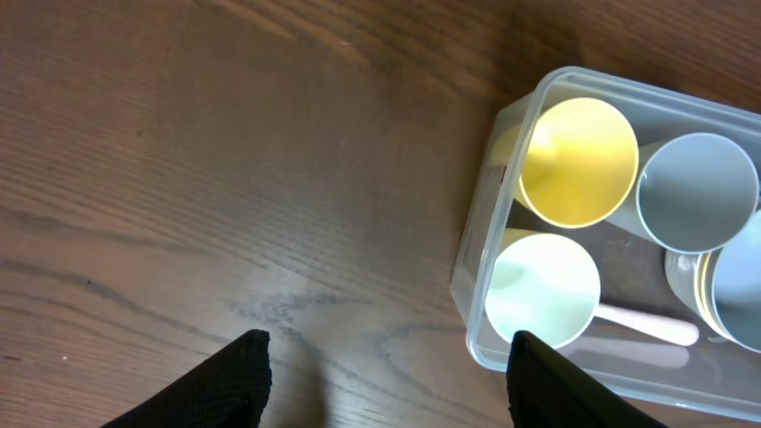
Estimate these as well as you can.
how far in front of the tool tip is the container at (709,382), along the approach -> 148mm.
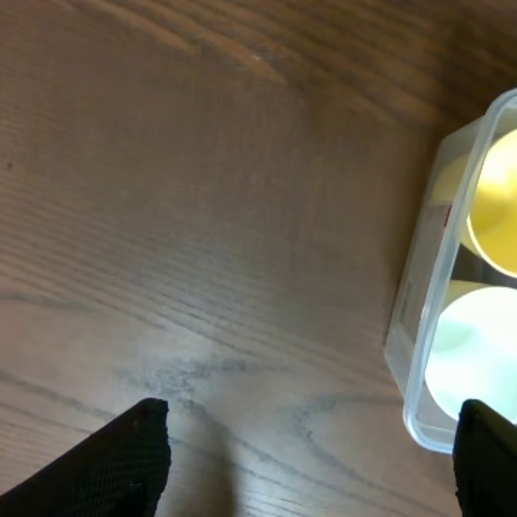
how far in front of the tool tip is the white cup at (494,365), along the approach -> 126mm.
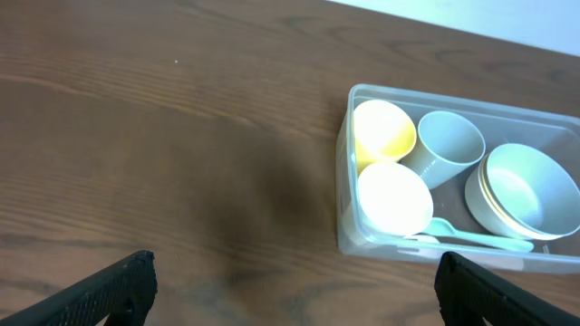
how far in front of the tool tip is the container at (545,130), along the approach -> 286mm.
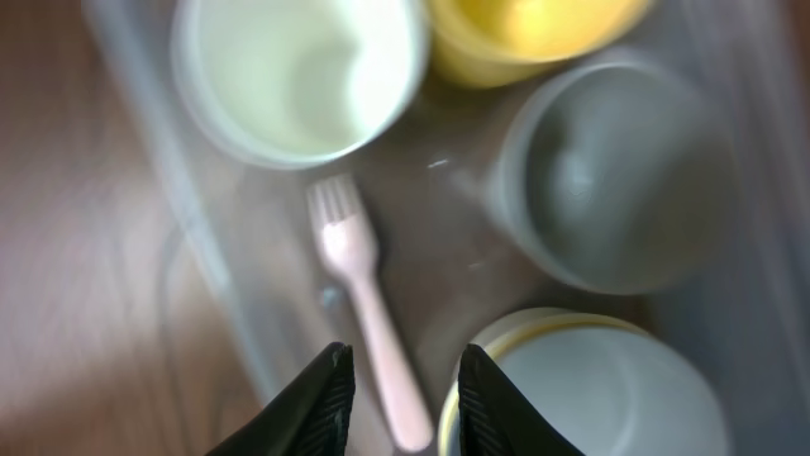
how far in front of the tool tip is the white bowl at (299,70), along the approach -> 74mm.
